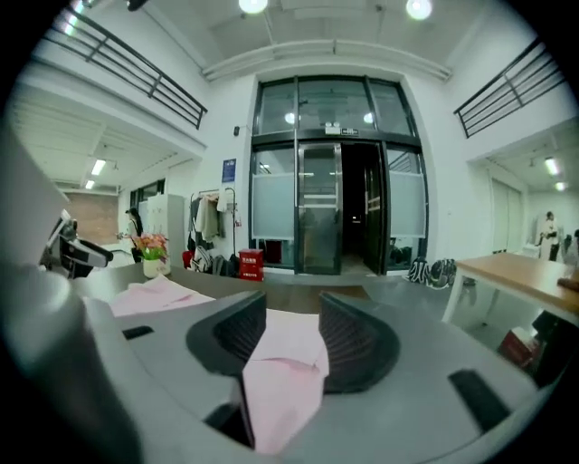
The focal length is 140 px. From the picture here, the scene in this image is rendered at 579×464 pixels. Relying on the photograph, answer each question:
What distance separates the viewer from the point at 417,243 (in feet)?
7.121

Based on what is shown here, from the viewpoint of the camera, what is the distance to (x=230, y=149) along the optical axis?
229.3 cm

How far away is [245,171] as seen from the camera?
7.859 feet

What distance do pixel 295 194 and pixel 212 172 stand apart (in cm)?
172.7

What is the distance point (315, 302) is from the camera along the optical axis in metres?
0.380

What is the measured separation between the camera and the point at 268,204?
8.450 feet

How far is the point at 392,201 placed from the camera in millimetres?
2156

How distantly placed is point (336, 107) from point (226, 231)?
3377 mm

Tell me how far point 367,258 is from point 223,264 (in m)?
2.747

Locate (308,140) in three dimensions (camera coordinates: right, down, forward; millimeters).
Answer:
(317, -1637, 2286)

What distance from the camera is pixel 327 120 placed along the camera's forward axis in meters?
2.304

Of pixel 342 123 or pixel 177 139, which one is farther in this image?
pixel 342 123

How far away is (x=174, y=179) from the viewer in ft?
8.600

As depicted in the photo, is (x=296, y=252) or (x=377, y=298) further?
(x=296, y=252)

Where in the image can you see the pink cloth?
(280, 381)

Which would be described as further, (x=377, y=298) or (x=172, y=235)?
(x=172, y=235)

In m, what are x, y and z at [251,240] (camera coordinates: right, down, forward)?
(-0.818, 0.258, 2.654)

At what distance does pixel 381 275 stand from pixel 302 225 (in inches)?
68.87
